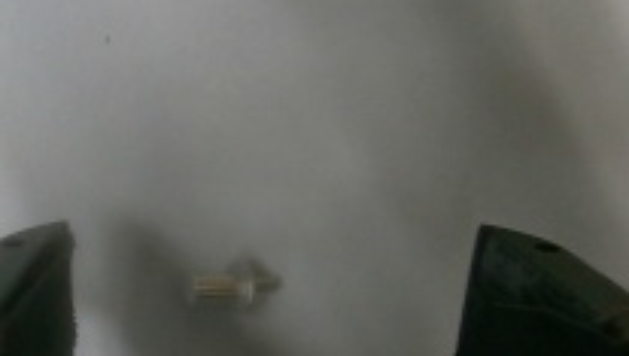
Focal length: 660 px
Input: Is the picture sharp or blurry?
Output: Blurry and low in detail
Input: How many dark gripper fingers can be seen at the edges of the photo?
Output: There are two dark gripper fingers.
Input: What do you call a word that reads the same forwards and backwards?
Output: A word that reads the same in both directions is called a palindrome.
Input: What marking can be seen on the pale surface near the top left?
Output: A tiny dark speck
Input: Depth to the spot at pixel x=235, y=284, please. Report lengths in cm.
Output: About 11.8 cm.
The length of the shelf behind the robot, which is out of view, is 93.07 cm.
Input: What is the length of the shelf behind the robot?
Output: 93.07 cm
